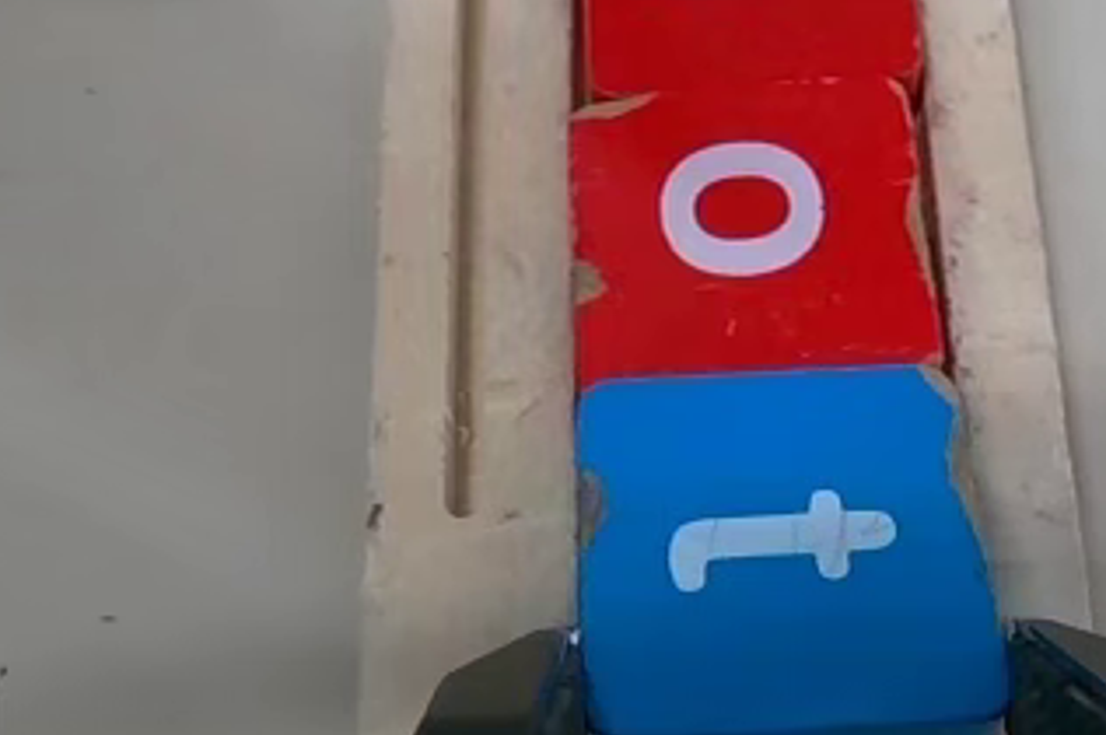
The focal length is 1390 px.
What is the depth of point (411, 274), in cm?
12.6
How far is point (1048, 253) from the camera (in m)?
0.13
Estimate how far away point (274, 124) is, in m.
0.14
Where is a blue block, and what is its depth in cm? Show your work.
Location: (785, 575)
Edges: (582, 586), (984, 558)
Size in pixels = √((984 - 582)² + (586 - 558)²) = 403 px
Real size ≈ 2.8 cm
Depth = focal length × real size / size in pixels = 1390 × 2.8 / 403 = 9.7 cm
